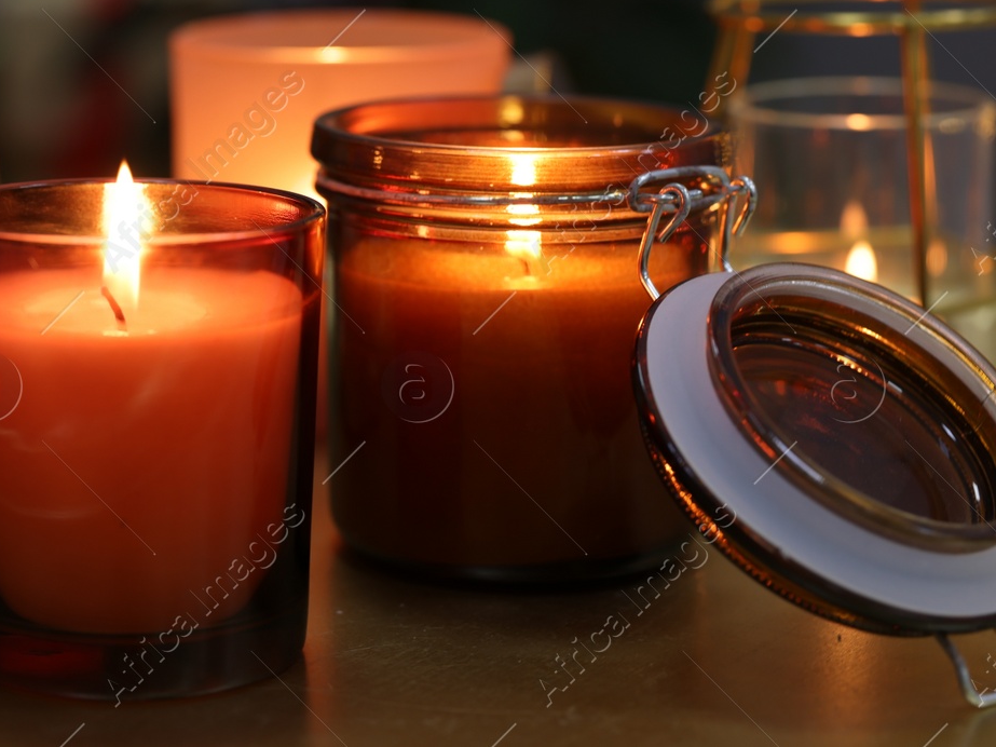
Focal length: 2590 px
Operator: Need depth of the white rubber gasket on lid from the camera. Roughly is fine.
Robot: 0.48m
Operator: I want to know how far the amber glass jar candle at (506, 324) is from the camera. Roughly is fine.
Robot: 0.55m
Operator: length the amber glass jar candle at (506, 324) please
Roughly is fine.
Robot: 0.10m
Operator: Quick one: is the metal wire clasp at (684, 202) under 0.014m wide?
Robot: no
